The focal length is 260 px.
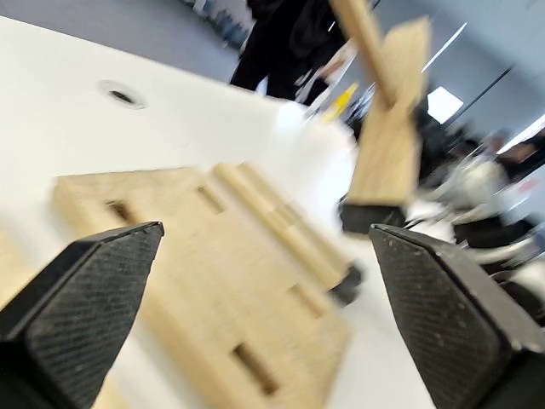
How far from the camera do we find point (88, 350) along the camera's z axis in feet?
0.20

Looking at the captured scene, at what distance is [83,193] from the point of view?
7.51 inches

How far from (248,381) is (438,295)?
14.3 cm

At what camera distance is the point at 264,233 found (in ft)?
1.08

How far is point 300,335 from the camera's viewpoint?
21.2 centimetres

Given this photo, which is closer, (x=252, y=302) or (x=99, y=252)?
(x=99, y=252)

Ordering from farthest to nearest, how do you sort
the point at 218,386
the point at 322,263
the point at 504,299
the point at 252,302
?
the point at 322,263 → the point at 252,302 → the point at 218,386 → the point at 504,299

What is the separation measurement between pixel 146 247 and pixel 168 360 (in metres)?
0.12

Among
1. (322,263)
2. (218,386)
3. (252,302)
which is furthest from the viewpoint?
(322,263)

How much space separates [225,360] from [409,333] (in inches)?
4.97

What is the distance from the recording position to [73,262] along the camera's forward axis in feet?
0.20

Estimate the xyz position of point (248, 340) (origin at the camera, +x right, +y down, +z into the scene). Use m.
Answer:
(-0.017, 0.087, 0.183)

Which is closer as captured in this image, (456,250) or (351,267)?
(456,250)

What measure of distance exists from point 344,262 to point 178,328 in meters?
0.24

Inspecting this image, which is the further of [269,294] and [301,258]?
[301,258]

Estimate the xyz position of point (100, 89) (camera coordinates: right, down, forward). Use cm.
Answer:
(-22.5, -16.8, 33.8)

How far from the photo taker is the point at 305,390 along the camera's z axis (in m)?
0.18

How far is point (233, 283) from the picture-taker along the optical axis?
213 mm

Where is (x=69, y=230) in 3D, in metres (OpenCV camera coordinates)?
(-0.150, 0.009, 0.191)

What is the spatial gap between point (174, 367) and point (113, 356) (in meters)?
0.12

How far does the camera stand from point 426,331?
2.62 inches

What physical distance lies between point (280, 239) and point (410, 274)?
25.4 cm

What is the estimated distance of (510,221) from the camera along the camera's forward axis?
1.011 feet
